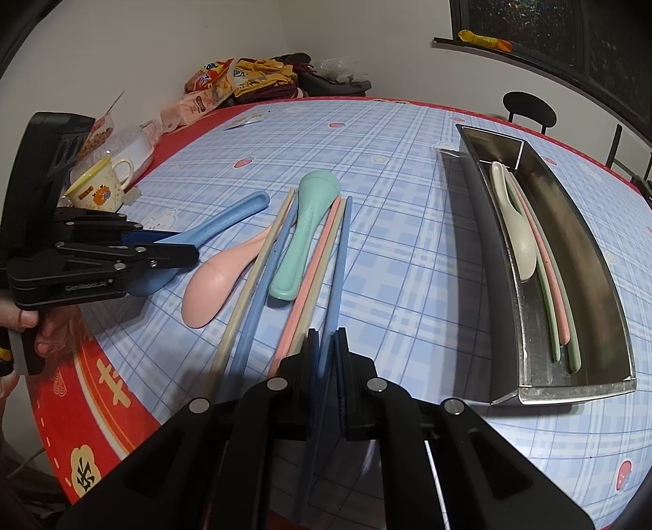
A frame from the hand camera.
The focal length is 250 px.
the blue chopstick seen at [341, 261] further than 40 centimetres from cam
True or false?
false

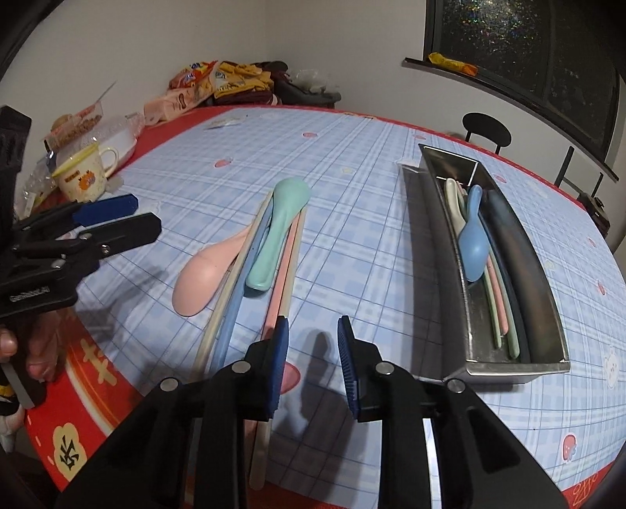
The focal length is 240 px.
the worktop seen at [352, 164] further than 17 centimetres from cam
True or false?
true

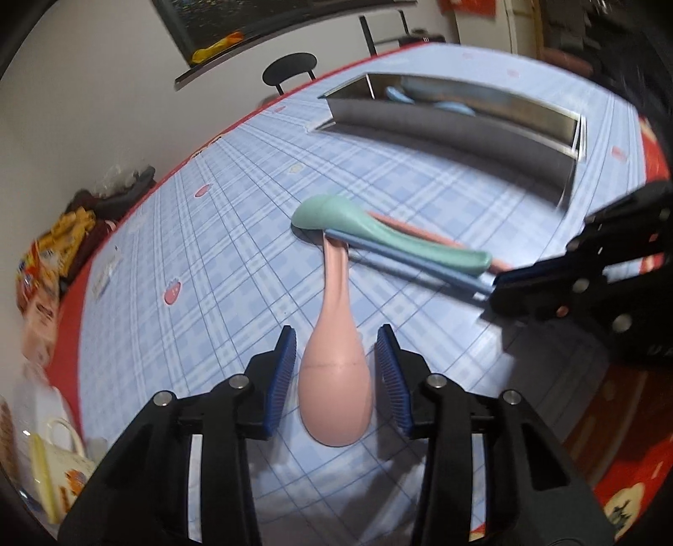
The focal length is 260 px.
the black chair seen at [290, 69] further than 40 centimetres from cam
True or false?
true

